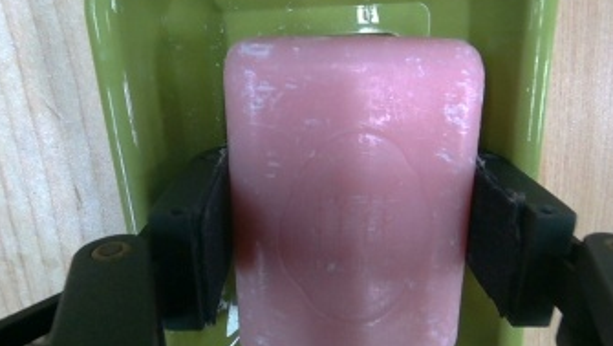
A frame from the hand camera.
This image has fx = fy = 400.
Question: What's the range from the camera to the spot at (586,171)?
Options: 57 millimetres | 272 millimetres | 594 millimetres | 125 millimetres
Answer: 125 millimetres

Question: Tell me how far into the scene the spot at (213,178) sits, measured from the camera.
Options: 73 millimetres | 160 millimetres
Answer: 73 millimetres

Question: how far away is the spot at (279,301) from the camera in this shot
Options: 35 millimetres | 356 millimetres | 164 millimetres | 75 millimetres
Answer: 75 millimetres

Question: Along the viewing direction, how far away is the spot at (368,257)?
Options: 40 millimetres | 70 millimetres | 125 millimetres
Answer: 70 millimetres

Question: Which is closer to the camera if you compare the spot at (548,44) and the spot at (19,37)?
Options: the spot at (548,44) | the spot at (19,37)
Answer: the spot at (548,44)

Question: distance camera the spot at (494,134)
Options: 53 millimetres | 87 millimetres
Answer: 87 millimetres

